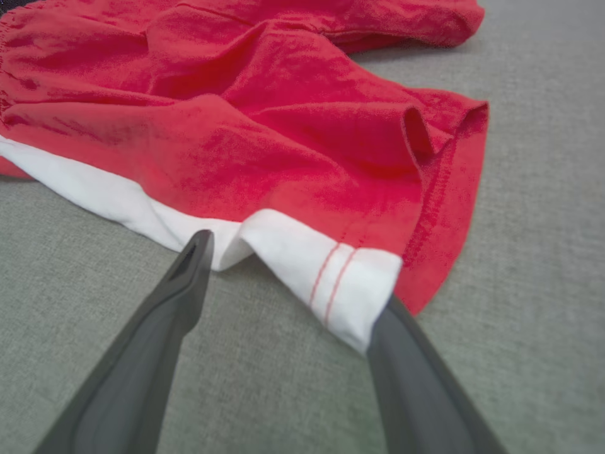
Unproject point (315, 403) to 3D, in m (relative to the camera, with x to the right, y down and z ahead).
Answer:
(0.004, 0.052, 0.090)

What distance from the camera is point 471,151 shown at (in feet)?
0.42

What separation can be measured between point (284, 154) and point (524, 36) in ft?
0.62

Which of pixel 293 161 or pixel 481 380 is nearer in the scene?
pixel 481 380

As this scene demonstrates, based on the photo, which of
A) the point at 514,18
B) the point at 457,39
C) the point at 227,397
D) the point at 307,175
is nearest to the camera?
the point at 227,397

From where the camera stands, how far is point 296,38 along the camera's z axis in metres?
0.15

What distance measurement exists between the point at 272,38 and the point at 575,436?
0.603ft

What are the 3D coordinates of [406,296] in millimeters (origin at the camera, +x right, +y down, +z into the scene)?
(34, 22, 103)

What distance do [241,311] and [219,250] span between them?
24 mm

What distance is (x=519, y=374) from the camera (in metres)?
0.09

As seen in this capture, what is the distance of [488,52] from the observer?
0.19 metres

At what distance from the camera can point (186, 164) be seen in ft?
0.41

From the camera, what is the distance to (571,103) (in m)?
0.15

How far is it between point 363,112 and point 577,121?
4.09 inches

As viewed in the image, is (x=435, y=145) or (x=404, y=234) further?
(x=435, y=145)

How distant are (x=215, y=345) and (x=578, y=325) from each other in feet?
0.37

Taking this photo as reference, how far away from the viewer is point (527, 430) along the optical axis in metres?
0.08

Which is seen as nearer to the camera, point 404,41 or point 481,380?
point 481,380

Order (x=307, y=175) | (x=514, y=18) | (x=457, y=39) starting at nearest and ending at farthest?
(x=307, y=175)
(x=457, y=39)
(x=514, y=18)

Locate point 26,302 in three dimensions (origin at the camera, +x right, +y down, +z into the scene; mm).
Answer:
(-123, 34, 125)

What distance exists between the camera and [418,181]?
11.9 cm

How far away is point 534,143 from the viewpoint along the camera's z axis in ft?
0.44

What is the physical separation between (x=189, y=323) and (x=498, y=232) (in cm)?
10.7
